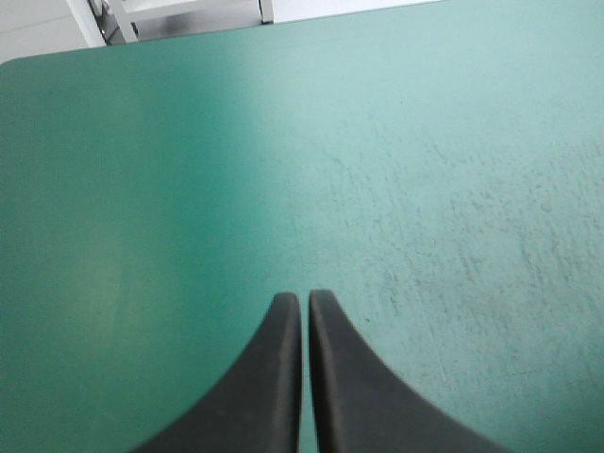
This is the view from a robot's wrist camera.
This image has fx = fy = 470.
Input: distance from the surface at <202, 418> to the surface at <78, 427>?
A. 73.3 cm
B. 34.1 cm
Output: B
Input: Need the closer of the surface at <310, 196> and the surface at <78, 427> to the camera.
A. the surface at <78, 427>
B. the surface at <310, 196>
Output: A
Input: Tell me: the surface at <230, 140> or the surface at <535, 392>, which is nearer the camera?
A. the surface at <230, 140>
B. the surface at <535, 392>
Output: B
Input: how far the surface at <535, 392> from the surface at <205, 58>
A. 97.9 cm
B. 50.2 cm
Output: B
